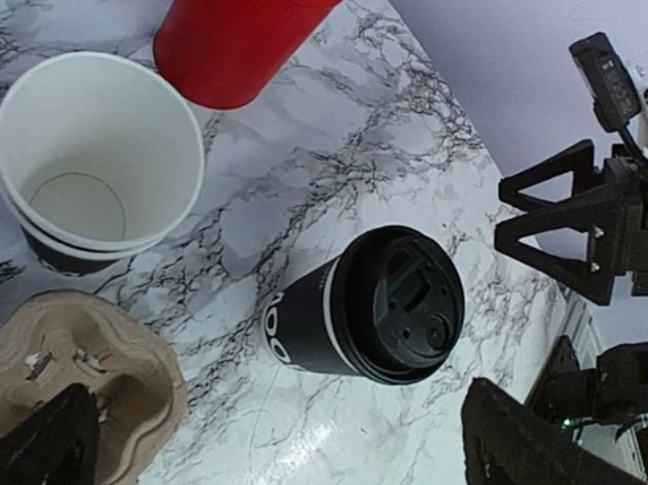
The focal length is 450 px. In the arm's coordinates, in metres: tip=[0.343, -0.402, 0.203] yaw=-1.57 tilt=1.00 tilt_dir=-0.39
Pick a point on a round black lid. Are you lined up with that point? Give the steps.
Round black lid: pixel (408, 306)
Spot straight below the gripper: (123, 391)
Gap right in the picture ≈ 0.117 m
Gap up in the picture ≈ 0.044 m
Picture right, in the arm's axes = (cos(yaw), sin(yaw)) = (cos(-1.57), sin(-1.57)) = (0.001, -1.000)
Picture up, in the arm's axes = (-sin(yaw), cos(yaw)) = (1.000, 0.001)
Move = gap right * picture right + gap up * picture up = 0.117 * (0.001, -1.000) + 0.044 * (1.000, 0.001) = (0.044, -0.117) m
New position = tip + move = (0.343, -0.402) + (0.044, -0.117) = (0.387, -0.519) m
Length of the move = sqrt(0.044^2 + (-0.117)^2) = 0.125 m
Lined up (within 0.02 m)? 0.125 >= 0.02, so no
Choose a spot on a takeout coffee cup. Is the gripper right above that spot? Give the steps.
Takeout coffee cup: pixel (100, 158)
Spot straight below the gripper: (123, 391)
Gap right in the picture ≈ -0.034 m
Gap up in the picture ≈ 0.130 m
Picture right, in the arm's axes = (cos(yaw), sin(yaw)) = (cos(-1.57), sin(-1.57)) = (0.001, -1.000)
Picture up, in the arm's axes = (-sin(yaw), cos(yaw)) = (1.000, 0.001)
Move = gap right * picture right + gap up * picture up = -0.034 * (0.001, -1.000) + 0.130 * (1.000, 0.001) = (0.130, 0.034) m
New position = tip + move = (0.343, -0.402) + (0.130, 0.034) = (0.473, -0.368) m
Length of the move = sqrt(0.130^2 + 0.034^2) = 0.134 m
Lined up (within 0.02 m)? 0.134 >= 0.02, so no
